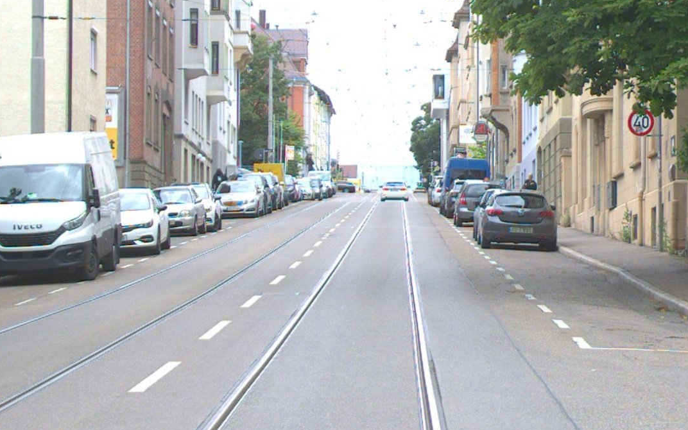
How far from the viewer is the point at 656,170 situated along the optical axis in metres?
50.5

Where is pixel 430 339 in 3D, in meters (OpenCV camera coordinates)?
(0.92, 1.31, 23.18)

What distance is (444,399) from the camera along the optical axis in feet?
55.4

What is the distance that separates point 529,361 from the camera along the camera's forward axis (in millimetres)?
20572

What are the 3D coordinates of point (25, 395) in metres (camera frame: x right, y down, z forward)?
(-2.43, 1.37, 16.92)

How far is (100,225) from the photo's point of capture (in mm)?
37541

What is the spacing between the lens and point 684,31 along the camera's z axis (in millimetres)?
31790

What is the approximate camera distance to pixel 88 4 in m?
63.8

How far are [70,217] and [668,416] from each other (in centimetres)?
2288

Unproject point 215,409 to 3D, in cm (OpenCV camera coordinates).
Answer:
(-91, 138, 1573)

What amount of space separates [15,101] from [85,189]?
2522cm

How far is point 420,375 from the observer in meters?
18.9

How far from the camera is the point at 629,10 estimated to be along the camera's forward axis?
3051 cm

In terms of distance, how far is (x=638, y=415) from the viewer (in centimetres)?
1550

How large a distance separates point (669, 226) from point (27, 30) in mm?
23497

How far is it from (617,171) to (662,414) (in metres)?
43.9
